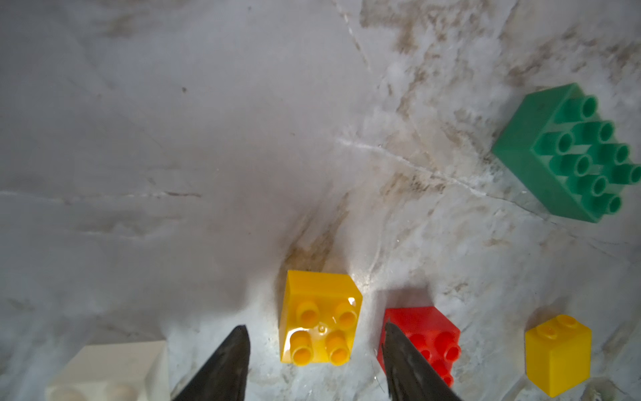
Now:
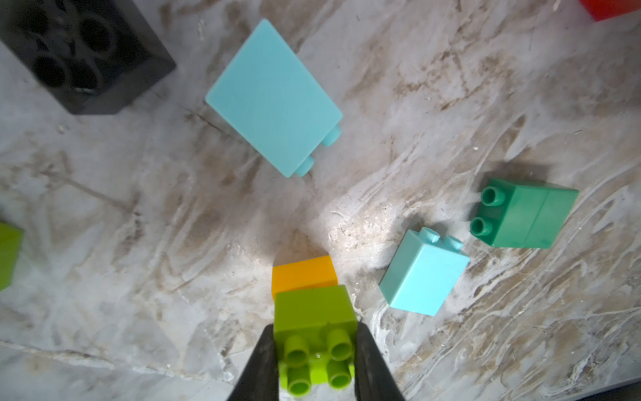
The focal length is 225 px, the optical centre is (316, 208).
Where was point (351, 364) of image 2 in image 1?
moved
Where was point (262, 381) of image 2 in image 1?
on the gripper
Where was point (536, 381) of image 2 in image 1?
out of view
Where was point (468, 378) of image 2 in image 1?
out of view
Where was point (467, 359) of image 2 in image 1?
out of view
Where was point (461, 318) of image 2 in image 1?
out of view
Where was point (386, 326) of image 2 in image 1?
out of view
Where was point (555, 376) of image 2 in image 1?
out of view
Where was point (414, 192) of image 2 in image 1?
out of view
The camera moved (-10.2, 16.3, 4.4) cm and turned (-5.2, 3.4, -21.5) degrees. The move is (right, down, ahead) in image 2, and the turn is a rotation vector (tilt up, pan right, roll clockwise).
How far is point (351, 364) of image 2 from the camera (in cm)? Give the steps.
In image 1: it moved, so can't triangulate
Depth by eye ~ 8.7 cm
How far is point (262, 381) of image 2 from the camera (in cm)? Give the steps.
In image 1: it moves with the camera, so can't triangulate
Depth by eye ~ 6.7 cm
